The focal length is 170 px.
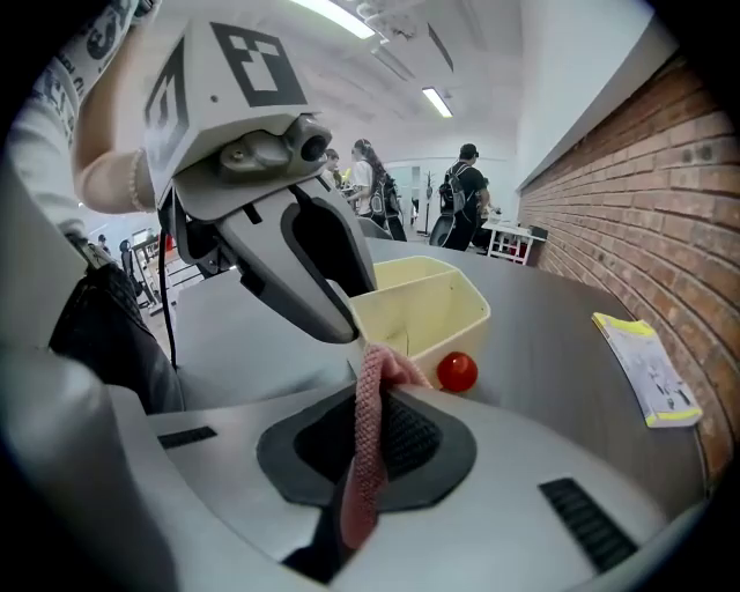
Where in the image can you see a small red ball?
[456, 370]

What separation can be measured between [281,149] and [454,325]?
0.670ft

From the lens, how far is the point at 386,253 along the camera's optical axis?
0.604 meters

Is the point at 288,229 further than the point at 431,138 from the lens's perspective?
No

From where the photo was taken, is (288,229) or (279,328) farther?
(279,328)

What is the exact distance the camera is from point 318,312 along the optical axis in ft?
0.285

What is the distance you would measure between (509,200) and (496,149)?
137.7 cm

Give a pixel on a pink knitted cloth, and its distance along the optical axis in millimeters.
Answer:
[368,451], 72 millimeters

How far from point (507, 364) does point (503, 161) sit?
5.447 metres

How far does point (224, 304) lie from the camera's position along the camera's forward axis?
32.4 cm

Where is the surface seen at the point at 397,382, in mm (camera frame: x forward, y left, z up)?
(98, -15, -54)

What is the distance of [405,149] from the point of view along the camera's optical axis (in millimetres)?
4205

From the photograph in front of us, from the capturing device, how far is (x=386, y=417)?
0.271 ft

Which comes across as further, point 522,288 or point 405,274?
point 522,288

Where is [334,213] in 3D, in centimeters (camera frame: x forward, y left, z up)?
(11.7, 2.7, 5.7)

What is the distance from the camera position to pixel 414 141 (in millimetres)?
3981

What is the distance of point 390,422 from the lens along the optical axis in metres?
0.079

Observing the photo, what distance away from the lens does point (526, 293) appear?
1.097ft

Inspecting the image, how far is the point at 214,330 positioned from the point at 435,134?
5963 millimetres
